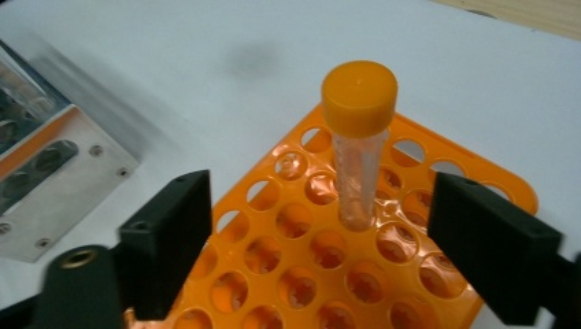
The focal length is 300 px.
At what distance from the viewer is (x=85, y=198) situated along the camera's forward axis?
22.1 centimetres

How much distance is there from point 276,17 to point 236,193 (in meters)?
0.234

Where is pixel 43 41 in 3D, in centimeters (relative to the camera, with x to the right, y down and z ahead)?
(-30.6, -15.2, 36.6)

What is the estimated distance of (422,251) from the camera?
13.3 centimetres

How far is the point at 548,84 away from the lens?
223 millimetres

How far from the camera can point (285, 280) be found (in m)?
0.138

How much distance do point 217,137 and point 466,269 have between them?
20.5 centimetres

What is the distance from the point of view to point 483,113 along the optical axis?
0.219 meters

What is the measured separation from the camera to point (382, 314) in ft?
0.405

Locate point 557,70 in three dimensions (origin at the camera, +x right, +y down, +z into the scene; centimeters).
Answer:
(20.5, -7.2, 22.8)

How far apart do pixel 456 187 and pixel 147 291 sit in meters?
0.082

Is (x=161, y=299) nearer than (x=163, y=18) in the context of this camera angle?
Yes

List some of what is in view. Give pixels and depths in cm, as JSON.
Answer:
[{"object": "metal rack", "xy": [60, 199], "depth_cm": 20.6}]

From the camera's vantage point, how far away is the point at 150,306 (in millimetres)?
66

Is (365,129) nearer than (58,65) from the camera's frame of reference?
Yes

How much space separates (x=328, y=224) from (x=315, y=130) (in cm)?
7.3

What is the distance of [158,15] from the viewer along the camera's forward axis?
35.5cm

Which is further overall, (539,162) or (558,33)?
(558,33)
